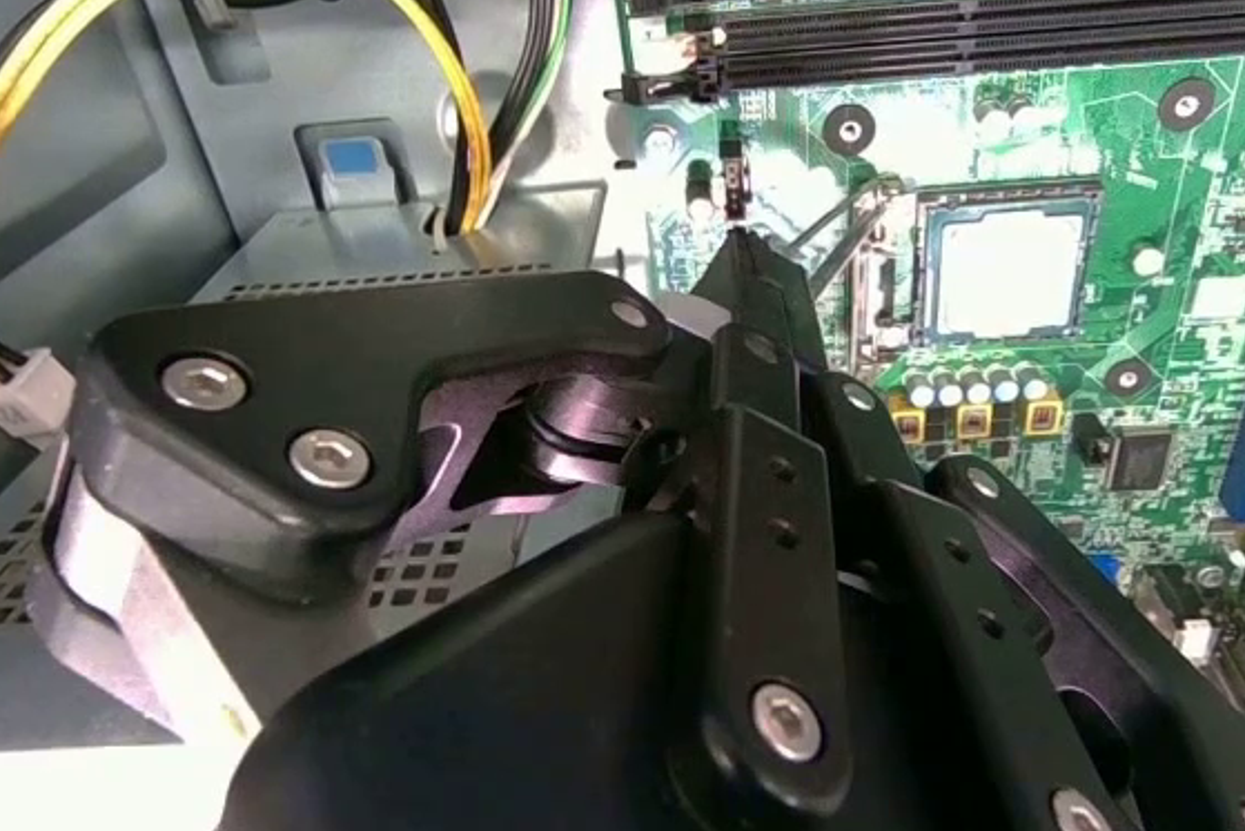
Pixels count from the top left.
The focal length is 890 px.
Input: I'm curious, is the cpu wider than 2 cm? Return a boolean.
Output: True
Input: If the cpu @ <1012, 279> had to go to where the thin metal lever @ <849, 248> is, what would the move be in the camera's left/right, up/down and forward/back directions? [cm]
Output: 4.0 cm left, then 0.8 cm up, then 0.0 cm forward.
